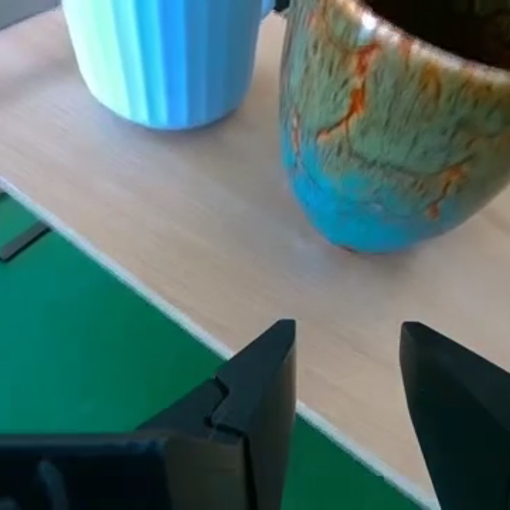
Say the move that gets the fingers lined up with the mug at (165, 50). Round it.
Answer: Left 0.07 metres; up 0.07 metres.
Does the TCP fall short of the mug at (165, 50) after 0.061 metres along its heading? Reply YES or NO.
Answer: YES.
